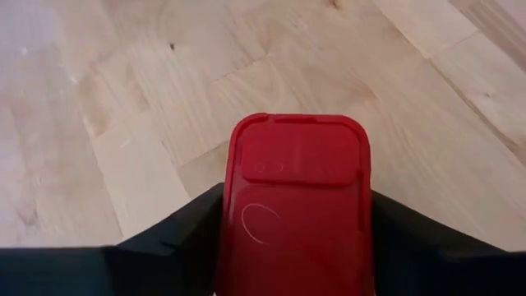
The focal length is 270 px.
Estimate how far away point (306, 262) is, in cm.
7.9
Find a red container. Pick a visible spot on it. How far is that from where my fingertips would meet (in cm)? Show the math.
Where the fingertips would meet: at (289, 197), depth ≈ 11.0 cm
Red container: at (297, 251), depth ≈ 8.0 cm
Forward = object depth − fingertip depth = 8.0 − 11.0 = -3.0 cm
Right of the fingertips ≈ -0.1 cm
Down from the fingertips ≈ 1.1 cm
Distance = √(forward² + right² + down²) = √((-3.0)² + (-0.1)² + 1.1²) = 3.2 cm
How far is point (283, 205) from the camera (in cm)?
8.3
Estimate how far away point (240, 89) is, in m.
0.189
